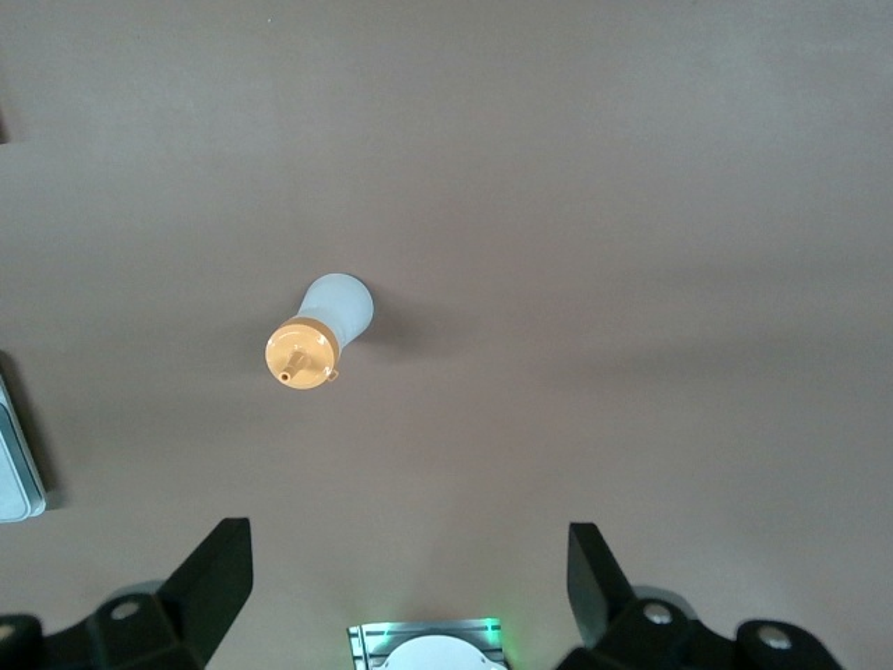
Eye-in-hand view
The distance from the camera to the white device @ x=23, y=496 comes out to 0.60 metres.
